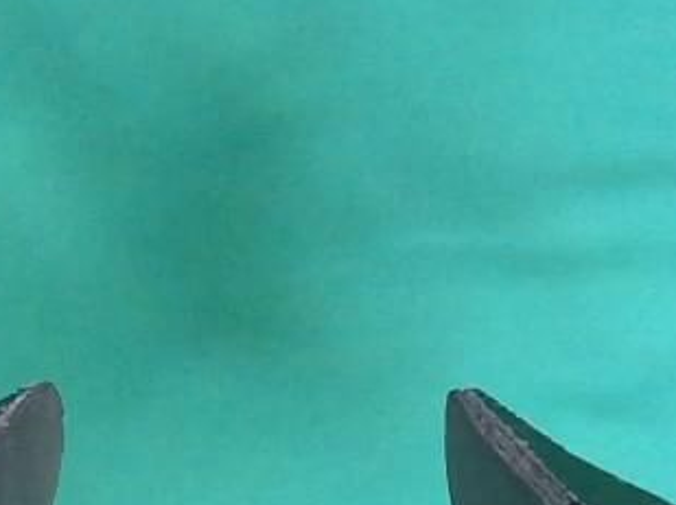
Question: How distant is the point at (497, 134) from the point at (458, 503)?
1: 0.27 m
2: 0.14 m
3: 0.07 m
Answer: 2

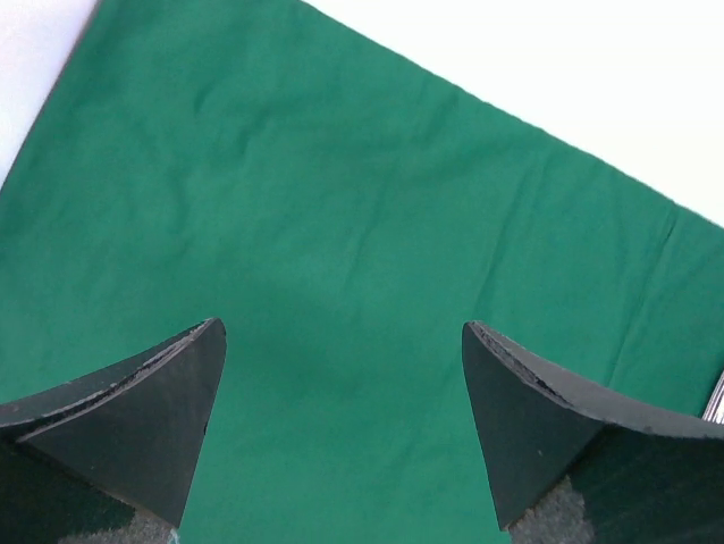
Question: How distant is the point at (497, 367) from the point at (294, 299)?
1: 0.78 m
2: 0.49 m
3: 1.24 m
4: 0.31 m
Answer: 4

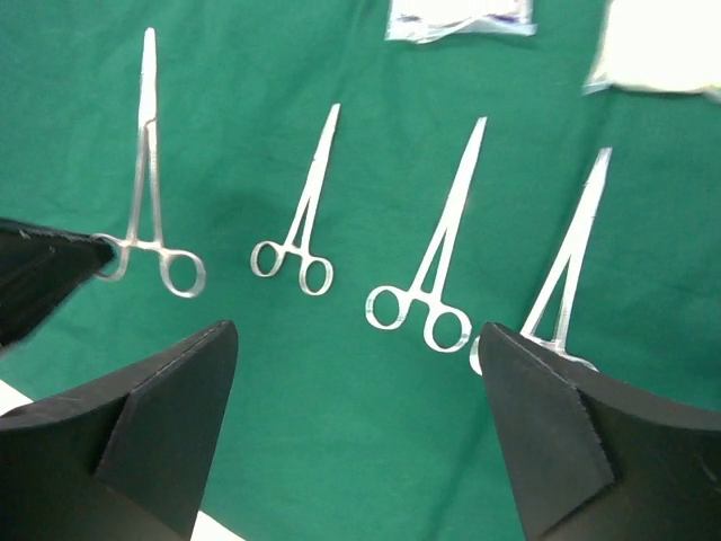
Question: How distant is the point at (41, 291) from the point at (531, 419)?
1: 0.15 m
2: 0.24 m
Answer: 2

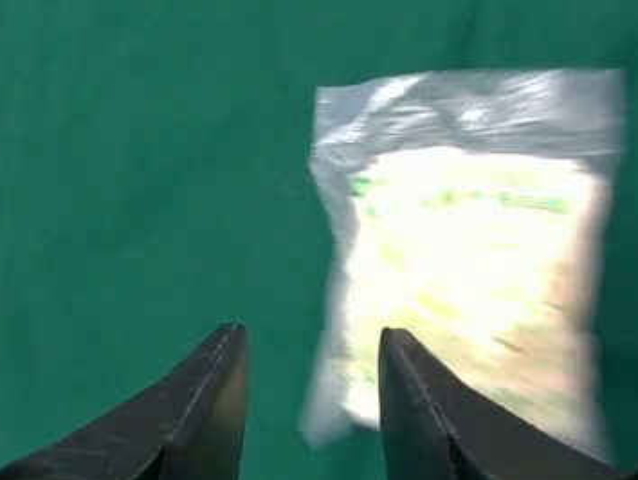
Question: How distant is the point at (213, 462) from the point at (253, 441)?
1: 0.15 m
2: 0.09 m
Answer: 1

